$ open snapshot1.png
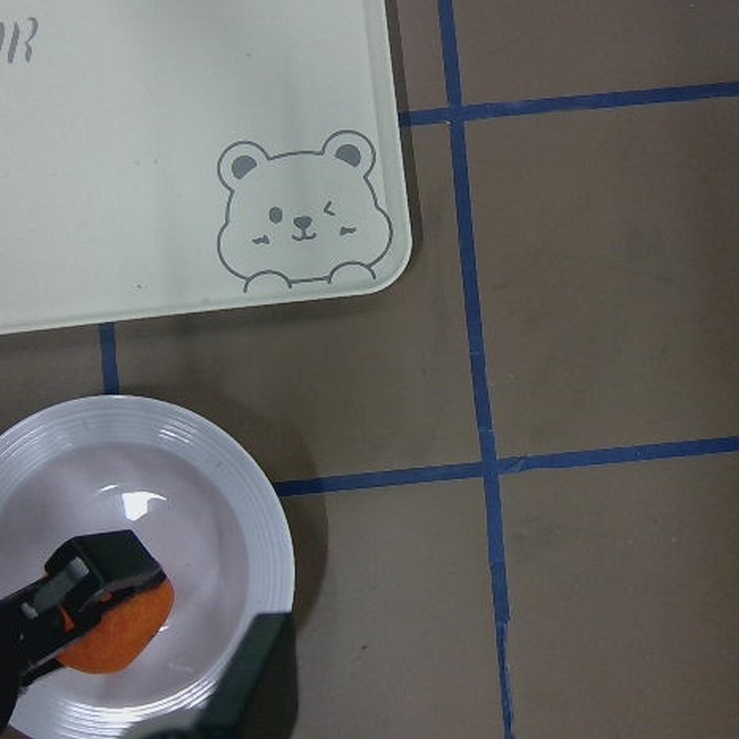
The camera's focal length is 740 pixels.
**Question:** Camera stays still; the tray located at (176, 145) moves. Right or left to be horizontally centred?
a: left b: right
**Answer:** b

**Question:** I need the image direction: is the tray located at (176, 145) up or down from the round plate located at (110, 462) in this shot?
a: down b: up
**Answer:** b

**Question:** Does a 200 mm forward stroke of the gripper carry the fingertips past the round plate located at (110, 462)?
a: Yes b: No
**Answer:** b

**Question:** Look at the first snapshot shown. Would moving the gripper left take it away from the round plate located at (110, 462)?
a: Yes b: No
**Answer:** b

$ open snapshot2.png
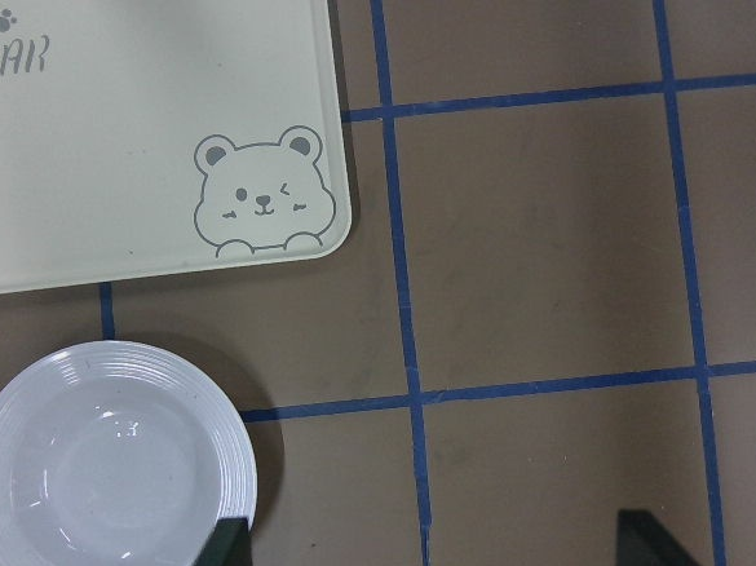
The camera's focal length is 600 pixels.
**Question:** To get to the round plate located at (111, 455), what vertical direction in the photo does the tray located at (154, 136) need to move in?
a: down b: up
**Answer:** a

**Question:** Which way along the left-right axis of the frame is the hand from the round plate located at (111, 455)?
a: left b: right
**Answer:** b

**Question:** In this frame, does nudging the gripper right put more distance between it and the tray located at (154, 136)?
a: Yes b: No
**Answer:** a

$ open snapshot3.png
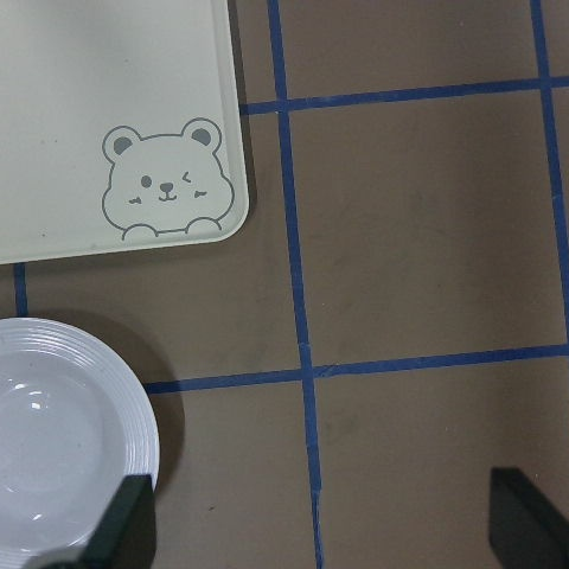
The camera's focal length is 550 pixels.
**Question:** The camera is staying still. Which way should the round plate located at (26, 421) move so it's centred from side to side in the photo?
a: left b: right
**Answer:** b

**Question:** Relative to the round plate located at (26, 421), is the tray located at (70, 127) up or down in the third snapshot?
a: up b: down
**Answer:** a

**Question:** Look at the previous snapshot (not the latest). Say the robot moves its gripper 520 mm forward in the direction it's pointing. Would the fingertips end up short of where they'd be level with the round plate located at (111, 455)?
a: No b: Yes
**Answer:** a

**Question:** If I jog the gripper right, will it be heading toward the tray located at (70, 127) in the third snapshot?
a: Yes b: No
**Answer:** b

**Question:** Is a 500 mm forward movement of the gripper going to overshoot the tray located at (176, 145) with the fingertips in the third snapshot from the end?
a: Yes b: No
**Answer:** a

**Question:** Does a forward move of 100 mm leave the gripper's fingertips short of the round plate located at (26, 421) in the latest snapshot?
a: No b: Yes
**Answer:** b

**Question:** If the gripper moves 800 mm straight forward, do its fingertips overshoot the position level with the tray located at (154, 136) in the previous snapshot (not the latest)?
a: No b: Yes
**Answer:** b

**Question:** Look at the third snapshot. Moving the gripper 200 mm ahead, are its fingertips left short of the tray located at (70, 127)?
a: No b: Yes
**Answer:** b

